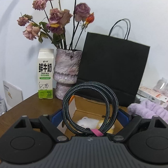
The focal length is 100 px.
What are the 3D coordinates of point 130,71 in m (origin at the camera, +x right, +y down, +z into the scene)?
(0.172, -0.046, 0.329)

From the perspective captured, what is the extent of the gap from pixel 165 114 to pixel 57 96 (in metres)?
0.455

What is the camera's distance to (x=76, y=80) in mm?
432

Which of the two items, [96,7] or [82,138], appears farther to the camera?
[96,7]

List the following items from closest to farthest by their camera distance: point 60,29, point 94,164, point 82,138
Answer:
1. point 94,164
2. point 82,138
3. point 60,29

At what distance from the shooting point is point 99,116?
39.1 cm

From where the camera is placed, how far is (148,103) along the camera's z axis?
156 mm

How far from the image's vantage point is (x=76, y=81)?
412 mm

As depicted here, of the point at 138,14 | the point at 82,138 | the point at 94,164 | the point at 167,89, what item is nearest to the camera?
the point at 94,164

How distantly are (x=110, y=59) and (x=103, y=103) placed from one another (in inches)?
6.78

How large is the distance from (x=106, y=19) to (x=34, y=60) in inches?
20.71

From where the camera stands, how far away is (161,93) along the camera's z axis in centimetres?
36.9

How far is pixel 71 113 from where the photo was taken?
1.165 feet

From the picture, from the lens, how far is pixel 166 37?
1.015 ft

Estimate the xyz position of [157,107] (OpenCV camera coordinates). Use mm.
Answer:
(133, 43, 136)

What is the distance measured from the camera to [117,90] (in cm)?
36.7

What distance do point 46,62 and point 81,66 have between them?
0.150 m

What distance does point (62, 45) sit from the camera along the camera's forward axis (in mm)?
383

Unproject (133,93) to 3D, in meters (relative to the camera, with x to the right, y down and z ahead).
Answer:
(0.193, 0.036, 0.344)

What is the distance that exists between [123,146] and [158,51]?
49.8cm

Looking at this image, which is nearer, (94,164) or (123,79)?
(94,164)

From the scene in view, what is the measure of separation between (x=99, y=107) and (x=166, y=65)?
1.327 ft
